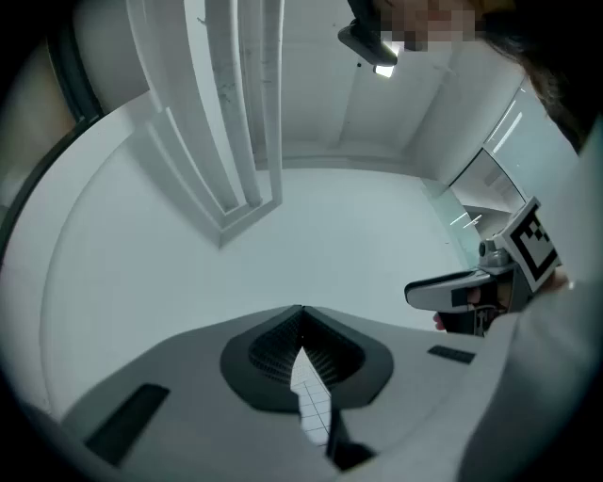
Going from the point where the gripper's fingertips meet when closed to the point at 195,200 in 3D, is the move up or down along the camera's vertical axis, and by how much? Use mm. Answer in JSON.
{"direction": "up", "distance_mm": 294}

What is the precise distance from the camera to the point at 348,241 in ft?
3.878

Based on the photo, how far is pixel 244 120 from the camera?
0.634m

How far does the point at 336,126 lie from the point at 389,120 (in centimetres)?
107.5

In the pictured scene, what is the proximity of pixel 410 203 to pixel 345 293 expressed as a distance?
1.401 meters

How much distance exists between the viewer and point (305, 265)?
106.5 centimetres

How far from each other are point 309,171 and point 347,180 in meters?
0.447

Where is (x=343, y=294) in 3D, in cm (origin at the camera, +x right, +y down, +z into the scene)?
(29.8, 40.5, 98.5)

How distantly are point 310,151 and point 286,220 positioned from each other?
1456 mm

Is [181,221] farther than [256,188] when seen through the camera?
No

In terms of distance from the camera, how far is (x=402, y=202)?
4.825 ft

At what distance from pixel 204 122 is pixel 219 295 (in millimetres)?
1124

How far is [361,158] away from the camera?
2068 millimetres

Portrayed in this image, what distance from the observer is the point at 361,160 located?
204.9cm

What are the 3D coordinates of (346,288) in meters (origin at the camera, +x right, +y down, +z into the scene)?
(0.323, 0.369, 1.004)

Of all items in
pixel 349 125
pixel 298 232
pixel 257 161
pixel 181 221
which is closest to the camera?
pixel 181 221

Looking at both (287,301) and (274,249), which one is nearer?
(287,301)

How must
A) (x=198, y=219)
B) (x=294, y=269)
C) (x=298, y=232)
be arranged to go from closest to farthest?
(x=198, y=219) → (x=294, y=269) → (x=298, y=232)

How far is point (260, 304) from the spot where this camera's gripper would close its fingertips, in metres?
0.949

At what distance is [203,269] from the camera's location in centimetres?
80.1

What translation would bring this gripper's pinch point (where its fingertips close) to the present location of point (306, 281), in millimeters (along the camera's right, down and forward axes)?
(20, 259, 900)

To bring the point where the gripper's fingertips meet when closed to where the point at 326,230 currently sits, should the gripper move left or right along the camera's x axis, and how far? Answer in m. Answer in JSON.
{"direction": "right", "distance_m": 0.196}

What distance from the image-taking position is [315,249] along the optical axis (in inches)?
44.36

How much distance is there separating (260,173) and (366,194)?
1.214m

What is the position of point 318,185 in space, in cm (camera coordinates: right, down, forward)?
(17.1, -56.8, 145.3)

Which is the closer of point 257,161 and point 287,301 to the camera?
point 287,301

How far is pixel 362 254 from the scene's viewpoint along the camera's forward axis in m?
1.137
